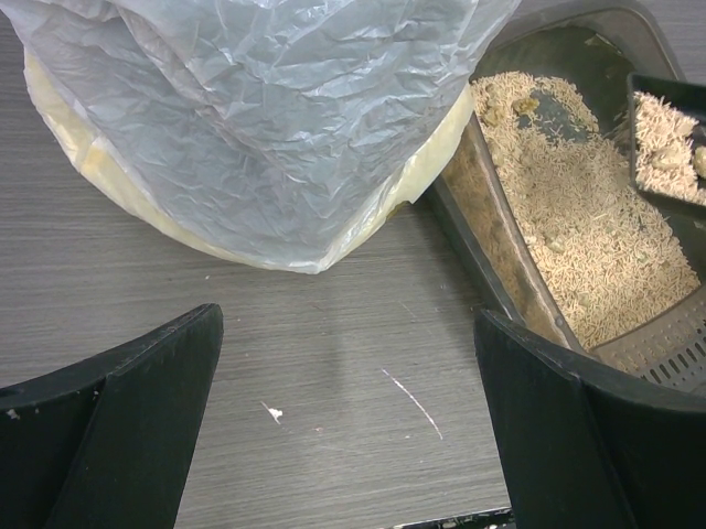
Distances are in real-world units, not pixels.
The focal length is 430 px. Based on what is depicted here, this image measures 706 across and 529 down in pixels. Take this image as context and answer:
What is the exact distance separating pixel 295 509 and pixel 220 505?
0.06 meters

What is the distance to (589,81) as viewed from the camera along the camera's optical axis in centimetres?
45.6

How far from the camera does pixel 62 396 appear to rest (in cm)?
7.0

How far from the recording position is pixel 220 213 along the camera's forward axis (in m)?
0.24

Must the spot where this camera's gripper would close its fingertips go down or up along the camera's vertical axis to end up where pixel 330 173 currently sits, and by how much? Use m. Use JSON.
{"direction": "up", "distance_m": 0.056}

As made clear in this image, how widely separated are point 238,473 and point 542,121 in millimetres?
447

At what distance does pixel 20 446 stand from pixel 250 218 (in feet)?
0.59

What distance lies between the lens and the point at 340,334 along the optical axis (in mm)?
372

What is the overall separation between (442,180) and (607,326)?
0.22 metres

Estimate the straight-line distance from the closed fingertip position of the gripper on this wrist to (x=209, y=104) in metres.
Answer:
0.09

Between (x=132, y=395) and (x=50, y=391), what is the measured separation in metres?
0.02

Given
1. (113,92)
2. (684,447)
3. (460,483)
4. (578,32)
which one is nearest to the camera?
(684,447)

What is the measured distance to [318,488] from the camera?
34.2cm

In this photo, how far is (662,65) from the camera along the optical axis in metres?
0.38

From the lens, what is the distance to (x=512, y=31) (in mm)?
337

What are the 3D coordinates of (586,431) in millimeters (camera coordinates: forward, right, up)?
(79, 43, -30)

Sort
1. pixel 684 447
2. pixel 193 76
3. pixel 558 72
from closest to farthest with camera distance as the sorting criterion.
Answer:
pixel 684 447 < pixel 193 76 < pixel 558 72

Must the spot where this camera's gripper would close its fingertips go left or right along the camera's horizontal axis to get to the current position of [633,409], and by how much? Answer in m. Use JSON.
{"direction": "right", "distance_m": 0.046}

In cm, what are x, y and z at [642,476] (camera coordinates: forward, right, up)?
(6.5, 4.4, -3.2)

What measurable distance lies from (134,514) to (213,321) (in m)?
0.06

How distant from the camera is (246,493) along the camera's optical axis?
33.3cm

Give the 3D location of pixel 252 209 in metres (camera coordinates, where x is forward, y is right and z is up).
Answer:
(0.224, -0.052, 0.030)

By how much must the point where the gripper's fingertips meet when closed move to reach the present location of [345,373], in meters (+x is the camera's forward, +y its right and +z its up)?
(0.216, -0.003, -0.073)

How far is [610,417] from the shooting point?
72mm

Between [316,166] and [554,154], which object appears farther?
[554,154]

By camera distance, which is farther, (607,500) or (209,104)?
(209,104)

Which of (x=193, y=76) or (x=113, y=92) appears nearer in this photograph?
(x=193, y=76)
